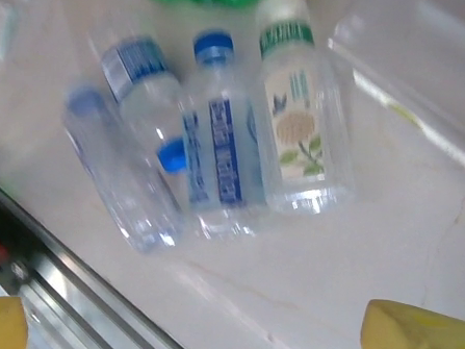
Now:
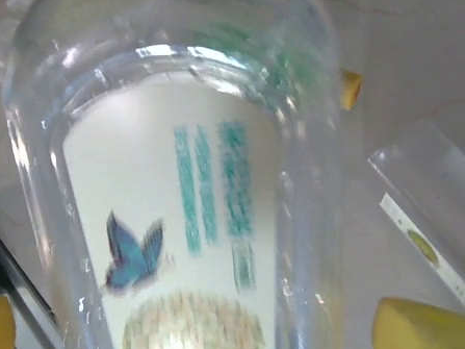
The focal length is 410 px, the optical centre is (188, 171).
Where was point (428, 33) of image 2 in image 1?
out of view
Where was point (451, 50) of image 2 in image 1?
out of view
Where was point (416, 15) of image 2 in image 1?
out of view
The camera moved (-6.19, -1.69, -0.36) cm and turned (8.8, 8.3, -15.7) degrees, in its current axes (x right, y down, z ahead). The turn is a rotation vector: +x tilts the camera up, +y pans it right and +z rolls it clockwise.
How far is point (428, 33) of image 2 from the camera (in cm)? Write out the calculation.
Match in image 1: out of view, so can't triangulate
Depth by eye ≈ 36.5 cm
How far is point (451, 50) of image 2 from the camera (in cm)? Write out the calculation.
Match in image 1: out of view, so can't triangulate
Depth by eye ≈ 35.3 cm
